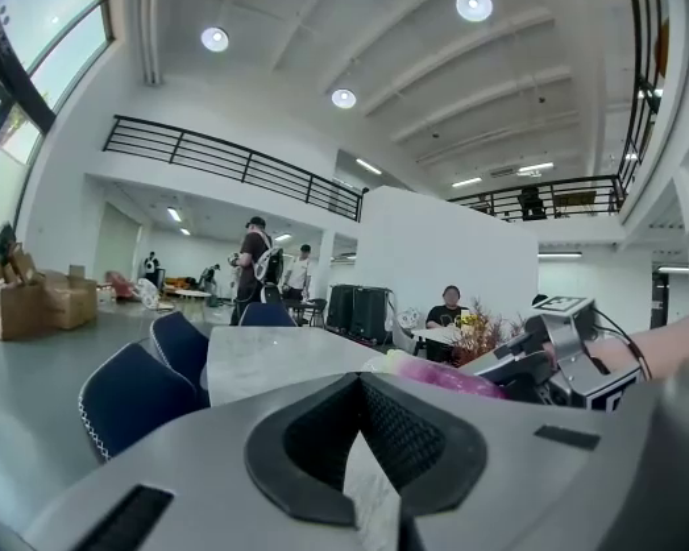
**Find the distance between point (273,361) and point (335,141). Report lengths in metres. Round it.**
5.8 meters

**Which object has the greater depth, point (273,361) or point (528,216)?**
Point (528,216)

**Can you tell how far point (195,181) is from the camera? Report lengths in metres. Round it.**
3.0 meters

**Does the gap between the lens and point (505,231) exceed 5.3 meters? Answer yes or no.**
No

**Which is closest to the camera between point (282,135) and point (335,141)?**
Point (282,135)

